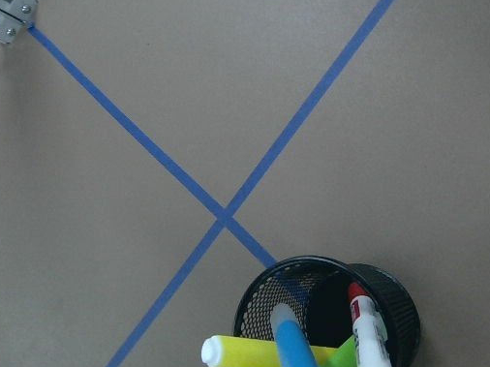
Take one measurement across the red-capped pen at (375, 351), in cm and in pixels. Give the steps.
Actual size ≈ 1.3 cm
Edges: (356, 356), (386, 349)
Size in pixels = √((386 - 356)² + (356 - 349)²) = 31 px
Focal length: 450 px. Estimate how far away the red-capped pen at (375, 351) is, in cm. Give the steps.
Depth = focal length · actual size / size in pixels = 450 · 1.3 / 31 = 18.9 cm
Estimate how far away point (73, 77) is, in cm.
48.3
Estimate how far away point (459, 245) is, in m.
0.292
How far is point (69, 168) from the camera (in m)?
0.460
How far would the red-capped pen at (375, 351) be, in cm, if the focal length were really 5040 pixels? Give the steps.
Depth = focal length · actual size / size in pixels = 5040 · 1.3 / 31 = 211.4 cm
